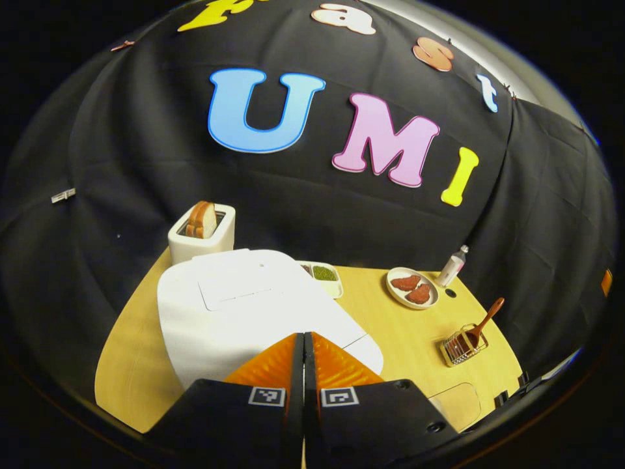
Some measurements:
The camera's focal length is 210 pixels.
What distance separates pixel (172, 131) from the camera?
Roughly 0.413 m
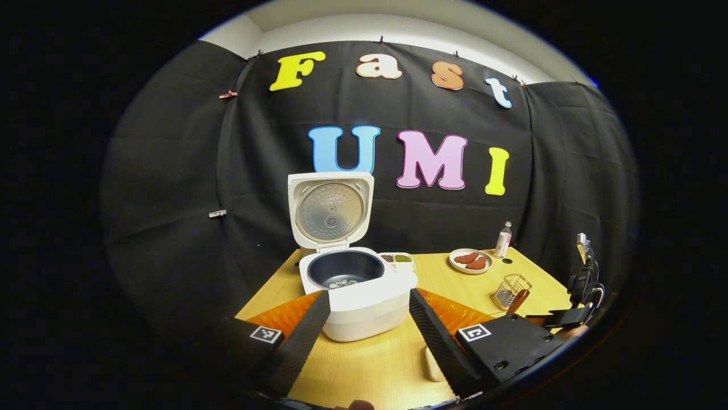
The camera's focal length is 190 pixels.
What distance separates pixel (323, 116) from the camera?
Roughly 0.719 m
